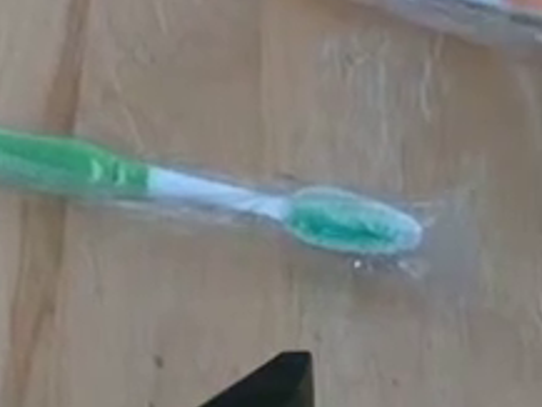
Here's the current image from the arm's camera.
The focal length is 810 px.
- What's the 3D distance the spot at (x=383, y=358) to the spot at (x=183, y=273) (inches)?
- 2.0 inches
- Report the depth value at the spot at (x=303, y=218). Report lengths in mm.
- 188 millimetres
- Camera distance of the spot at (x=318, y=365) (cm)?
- 17.7 centimetres
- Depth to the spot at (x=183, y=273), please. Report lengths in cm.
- 19.1 centimetres
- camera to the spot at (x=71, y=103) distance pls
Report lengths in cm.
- 21.6 centimetres
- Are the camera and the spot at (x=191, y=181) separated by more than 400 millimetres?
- nope
